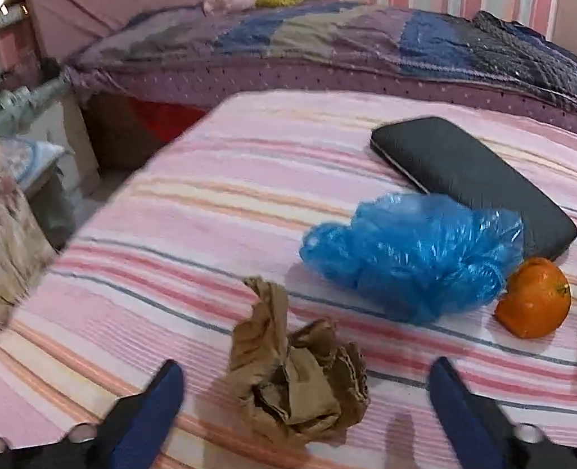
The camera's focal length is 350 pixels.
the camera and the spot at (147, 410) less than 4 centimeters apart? No
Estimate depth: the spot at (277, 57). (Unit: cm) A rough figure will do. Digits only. 74
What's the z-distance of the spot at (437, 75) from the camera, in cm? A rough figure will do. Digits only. 63
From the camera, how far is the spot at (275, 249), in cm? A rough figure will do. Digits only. 18
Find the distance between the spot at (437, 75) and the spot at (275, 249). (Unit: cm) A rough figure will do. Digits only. 65
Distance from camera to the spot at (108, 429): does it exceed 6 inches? No
